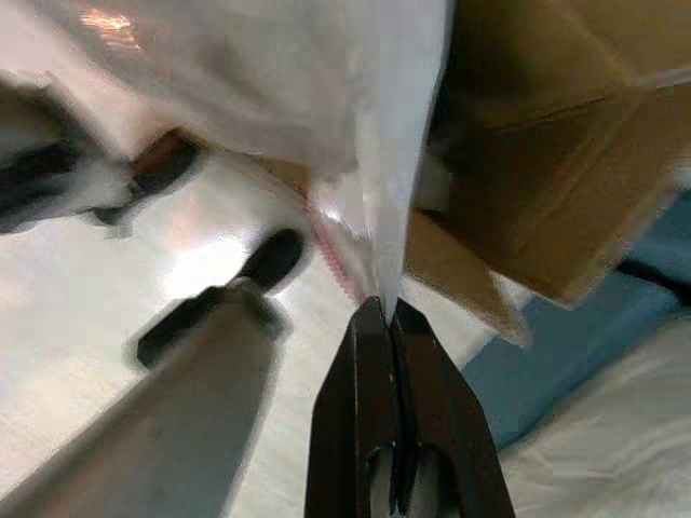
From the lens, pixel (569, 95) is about 36.5 centimetres away.
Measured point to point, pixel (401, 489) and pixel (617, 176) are 28.8 centimetres apart.
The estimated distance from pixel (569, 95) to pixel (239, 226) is 44.7 centimetres.
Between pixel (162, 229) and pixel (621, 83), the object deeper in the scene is pixel (162, 229).
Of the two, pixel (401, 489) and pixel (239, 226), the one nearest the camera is pixel (401, 489).
